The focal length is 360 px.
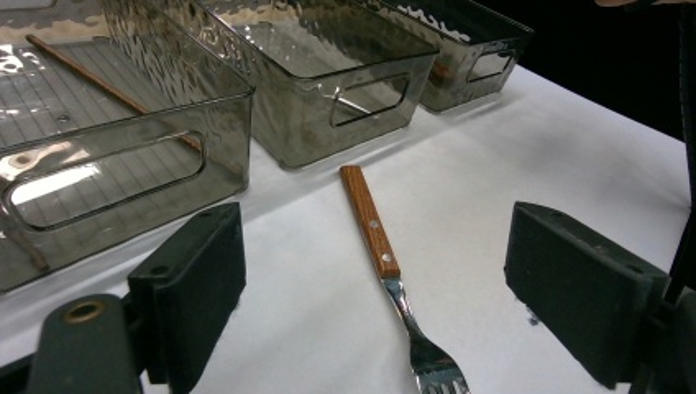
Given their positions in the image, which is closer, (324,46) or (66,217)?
(66,217)

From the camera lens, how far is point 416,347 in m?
0.181

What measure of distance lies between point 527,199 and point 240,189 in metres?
0.237

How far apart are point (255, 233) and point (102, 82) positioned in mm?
197

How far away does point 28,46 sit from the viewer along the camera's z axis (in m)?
0.316

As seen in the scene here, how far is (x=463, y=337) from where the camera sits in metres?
0.200

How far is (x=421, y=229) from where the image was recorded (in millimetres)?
254

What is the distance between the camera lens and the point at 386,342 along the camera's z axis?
189mm

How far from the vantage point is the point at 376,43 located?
0.348 metres

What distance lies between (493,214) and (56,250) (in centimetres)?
28.0

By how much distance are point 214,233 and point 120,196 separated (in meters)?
0.175

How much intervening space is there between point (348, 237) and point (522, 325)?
4.68 inches

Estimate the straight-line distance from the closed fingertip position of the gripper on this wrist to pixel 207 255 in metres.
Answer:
0.055

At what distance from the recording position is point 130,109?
282mm

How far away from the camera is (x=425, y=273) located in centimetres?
22.7

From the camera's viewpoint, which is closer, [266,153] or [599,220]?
[266,153]

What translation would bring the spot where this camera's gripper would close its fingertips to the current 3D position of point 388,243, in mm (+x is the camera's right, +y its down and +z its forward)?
(16, 22, 114)

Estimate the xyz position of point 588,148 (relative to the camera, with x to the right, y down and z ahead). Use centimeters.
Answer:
(27.1, -5.5, 39.8)

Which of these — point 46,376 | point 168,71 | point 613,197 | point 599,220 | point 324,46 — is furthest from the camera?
point 324,46

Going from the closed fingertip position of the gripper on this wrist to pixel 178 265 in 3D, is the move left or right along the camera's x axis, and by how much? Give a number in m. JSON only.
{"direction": "left", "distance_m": 0.042}

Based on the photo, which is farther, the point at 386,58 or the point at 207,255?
the point at 386,58

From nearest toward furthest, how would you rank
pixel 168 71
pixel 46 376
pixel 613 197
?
pixel 46 376 < pixel 168 71 < pixel 613 197

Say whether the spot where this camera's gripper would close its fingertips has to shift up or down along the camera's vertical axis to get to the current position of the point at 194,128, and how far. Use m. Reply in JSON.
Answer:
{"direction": "up", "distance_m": 0.043}

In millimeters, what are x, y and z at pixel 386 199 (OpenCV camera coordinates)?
(29, 2, 270)

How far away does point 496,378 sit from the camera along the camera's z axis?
0.186m

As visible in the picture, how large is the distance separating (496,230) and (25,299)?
0.285 m

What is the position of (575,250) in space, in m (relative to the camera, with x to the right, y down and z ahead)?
(0.047, 0.011, 0.073)
